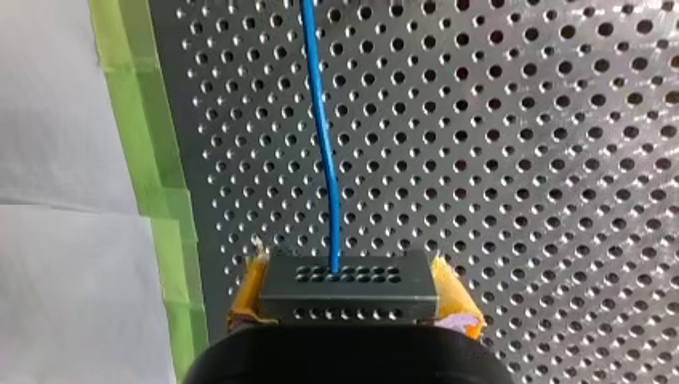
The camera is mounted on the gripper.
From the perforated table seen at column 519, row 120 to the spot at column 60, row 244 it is 411 millimeters.
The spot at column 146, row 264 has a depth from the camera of 429 millimeters.
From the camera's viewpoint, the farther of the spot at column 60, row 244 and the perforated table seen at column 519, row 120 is the spot at column 60, row 244.
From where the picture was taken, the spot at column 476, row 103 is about 311 millimeters away.
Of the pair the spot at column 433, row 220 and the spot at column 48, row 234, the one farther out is the spot at column 48, row 234.
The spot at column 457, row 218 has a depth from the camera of 346 millimeters.
